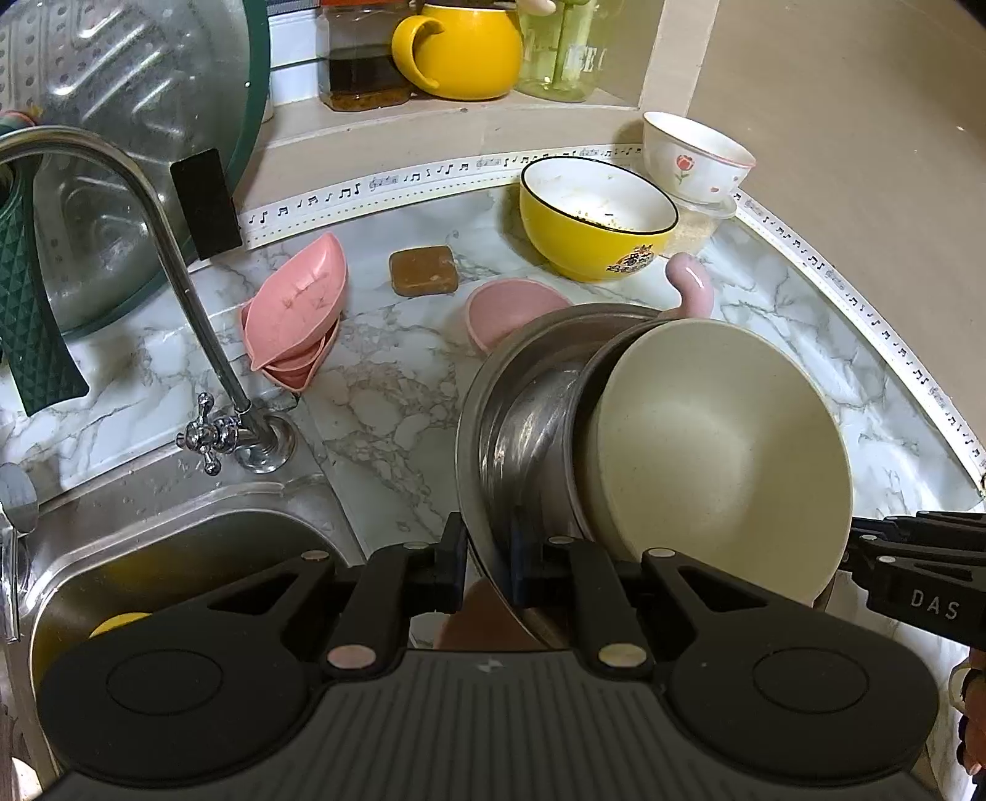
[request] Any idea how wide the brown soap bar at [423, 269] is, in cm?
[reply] roughly 5.3 centimeters
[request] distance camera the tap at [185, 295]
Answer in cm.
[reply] roughly 16.5 centimeters
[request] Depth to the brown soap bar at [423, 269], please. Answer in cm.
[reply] roughly 34.9 centimeters
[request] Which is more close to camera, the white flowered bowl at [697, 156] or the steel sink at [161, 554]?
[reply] the steel sink
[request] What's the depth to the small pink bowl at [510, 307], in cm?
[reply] roughly 26.6 centimeters
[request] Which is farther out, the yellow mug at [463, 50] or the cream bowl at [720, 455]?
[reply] the yellow mug
